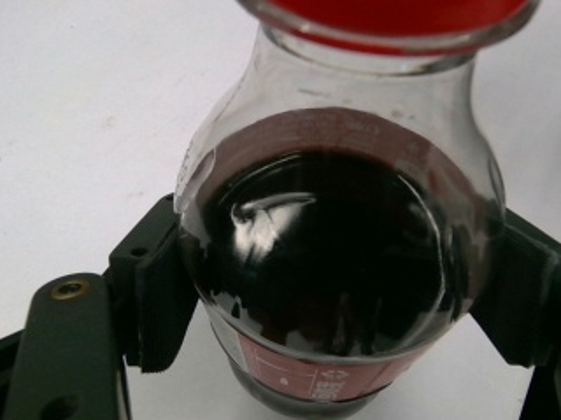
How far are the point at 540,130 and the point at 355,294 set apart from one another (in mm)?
259

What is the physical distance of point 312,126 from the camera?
6.2 centimetres

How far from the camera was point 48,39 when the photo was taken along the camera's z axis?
11.61 inches

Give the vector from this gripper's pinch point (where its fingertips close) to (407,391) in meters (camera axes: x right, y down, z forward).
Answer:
(0.041, 0.073, 0.051)

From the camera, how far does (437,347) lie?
174 mm

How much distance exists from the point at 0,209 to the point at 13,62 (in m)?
0.133

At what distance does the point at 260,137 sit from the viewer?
0.215ft

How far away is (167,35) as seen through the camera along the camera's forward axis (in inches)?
11.87

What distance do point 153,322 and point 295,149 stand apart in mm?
44

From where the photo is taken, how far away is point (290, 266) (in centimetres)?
6.5

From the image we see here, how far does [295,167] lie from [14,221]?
0.204 meters

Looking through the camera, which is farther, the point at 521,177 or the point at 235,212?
the point at 521,177

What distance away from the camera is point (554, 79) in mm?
282

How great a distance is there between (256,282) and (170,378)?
123mm

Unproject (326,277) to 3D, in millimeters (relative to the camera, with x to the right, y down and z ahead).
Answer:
(8, 11, 64)

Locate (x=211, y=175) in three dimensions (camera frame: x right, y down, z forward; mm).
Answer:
(-13, -6, 71)

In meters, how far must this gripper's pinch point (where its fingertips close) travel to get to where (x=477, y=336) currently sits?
0.115

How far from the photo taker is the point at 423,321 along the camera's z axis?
68 mm

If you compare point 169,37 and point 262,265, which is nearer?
point 262,265

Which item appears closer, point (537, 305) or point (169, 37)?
point (537, 305)

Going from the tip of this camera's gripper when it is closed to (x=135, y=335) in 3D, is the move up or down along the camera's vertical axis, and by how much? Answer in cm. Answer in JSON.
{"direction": "down", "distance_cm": 1.8}

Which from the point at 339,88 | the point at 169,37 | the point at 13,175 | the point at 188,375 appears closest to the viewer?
the point at 339,88

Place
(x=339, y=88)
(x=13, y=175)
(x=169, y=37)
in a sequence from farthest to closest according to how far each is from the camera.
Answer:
(x=169, y=37) → (x=13, y=175) → (x=339, y=88)

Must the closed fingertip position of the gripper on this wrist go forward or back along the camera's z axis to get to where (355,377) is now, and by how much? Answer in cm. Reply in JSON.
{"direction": "back", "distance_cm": 3.2}

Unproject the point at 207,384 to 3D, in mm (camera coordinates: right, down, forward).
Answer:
(-31, 75, 164)

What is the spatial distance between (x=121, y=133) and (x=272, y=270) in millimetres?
212

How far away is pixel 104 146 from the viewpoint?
23.7 cm
